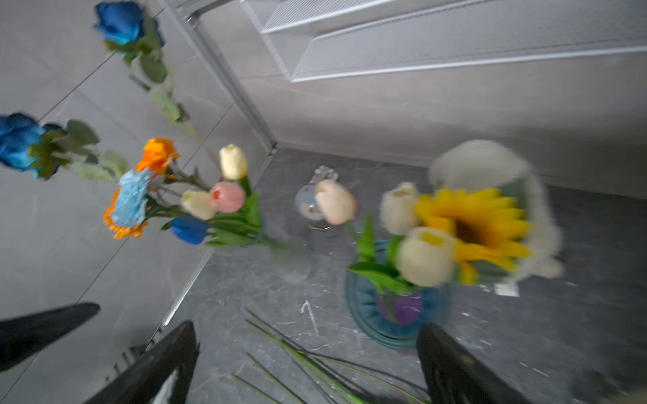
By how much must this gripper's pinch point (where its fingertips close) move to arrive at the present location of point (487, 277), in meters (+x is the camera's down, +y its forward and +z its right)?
(0.001, 0.072, 0.130)

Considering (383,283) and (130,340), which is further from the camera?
(130,340)

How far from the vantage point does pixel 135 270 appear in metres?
0.599

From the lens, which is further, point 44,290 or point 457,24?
point 44,290

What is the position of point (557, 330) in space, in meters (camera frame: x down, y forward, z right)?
(0.171, 0.324, 0.353)

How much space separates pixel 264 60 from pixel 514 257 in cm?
59.5

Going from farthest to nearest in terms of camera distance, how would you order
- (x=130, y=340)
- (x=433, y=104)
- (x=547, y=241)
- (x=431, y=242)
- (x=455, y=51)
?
(x=130, y=340) → (x=433, y=104) → (x=455, y=51) → (x=547, y=241) → (x=431, y=242)

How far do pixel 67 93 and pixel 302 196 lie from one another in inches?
19.52

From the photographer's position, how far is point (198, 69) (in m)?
0.610

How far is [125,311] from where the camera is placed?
60.3cm

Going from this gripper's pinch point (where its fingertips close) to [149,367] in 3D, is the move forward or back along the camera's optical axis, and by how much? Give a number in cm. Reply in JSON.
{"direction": "back", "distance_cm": 2.9}

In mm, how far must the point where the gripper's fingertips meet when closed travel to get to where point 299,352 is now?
414

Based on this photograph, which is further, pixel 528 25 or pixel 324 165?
pixel 324 165

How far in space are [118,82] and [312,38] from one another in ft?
1.412

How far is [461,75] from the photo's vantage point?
366 mm

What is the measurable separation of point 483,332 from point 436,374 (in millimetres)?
370

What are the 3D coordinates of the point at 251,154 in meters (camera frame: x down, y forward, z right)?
(-0.160, 0.807, -0.213)

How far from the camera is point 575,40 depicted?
21.1 centimetres

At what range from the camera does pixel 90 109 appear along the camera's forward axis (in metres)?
0.469

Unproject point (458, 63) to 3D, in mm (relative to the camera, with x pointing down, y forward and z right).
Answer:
(-148, 259, 168)

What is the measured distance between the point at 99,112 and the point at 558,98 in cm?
82.5

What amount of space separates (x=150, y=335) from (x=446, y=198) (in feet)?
2.769

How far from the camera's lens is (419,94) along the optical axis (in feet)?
1.400

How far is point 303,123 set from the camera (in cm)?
67.5

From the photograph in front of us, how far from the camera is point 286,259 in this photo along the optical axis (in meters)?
0.440

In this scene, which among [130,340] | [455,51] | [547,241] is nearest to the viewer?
[547,241]

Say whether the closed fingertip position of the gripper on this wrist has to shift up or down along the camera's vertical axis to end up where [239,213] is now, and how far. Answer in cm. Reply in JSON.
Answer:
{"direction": "up", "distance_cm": 3.5}
